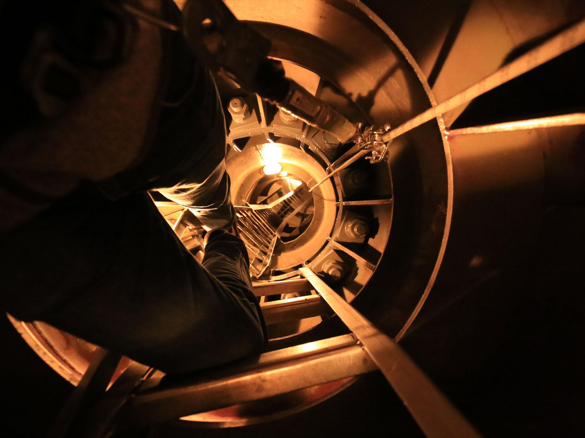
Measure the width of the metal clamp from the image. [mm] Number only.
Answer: 92
